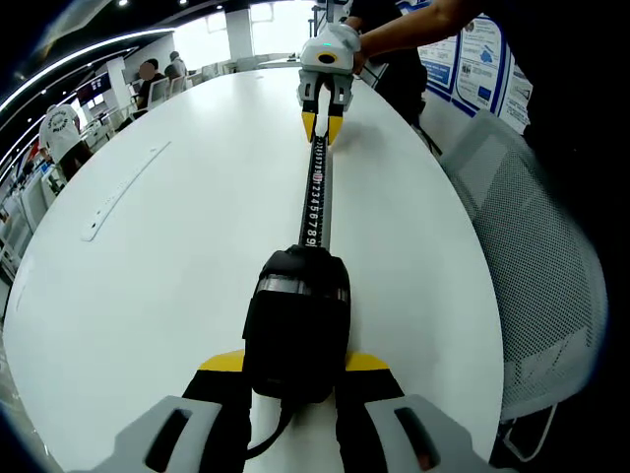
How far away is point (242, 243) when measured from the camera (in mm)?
207

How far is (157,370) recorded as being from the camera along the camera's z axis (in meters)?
0.131

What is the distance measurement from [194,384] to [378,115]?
0.579 meters

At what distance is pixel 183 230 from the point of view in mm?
221

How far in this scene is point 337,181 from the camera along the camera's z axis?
26.0 cm

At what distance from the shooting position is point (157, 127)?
1.657 feet

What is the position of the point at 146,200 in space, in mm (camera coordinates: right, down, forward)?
(-260, -79, 261)

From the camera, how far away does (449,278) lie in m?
0.179

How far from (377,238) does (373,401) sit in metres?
0.170

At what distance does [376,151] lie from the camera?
31.2cm

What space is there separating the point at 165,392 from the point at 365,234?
0.823ft

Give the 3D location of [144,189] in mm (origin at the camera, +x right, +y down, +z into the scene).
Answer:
(-289, -106, 281)

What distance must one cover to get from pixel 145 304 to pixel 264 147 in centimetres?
29.4

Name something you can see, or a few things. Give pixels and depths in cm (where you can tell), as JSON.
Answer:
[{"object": "grey mesh chair", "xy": [532, 246]}, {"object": "blade", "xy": [315, 192], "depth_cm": 24.6}, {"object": "case", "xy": [295, 319], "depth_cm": 8.3}]

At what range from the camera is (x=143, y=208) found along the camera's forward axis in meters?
0.251

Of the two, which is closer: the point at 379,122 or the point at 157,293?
the point at 157,293

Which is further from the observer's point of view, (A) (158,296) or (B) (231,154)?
(B) (231,154)

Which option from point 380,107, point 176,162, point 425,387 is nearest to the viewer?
point 425,387
